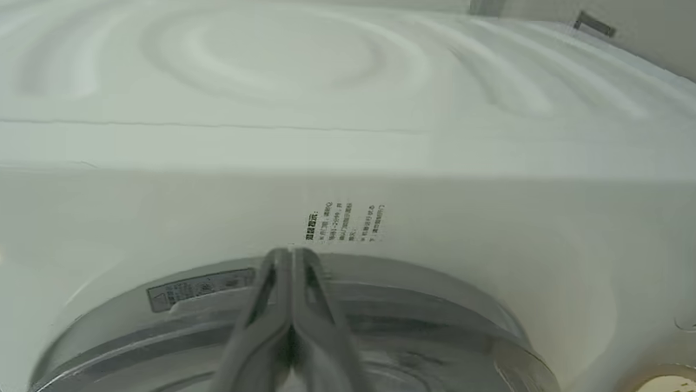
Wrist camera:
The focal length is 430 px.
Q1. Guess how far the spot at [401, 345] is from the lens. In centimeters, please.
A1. Its depth is about 25.6 centimeters.

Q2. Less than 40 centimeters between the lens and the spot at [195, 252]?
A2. Yes.

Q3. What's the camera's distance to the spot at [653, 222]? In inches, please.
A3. Roughly 11.9 inches from the viewpoint.

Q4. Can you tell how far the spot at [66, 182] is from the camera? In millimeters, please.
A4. Its depth is about 196 millimeters.

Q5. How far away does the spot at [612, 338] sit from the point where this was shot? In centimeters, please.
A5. It's roughly 36.5 centimeters from the lens.

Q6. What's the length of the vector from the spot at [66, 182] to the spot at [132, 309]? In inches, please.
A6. About 3.2 inches.

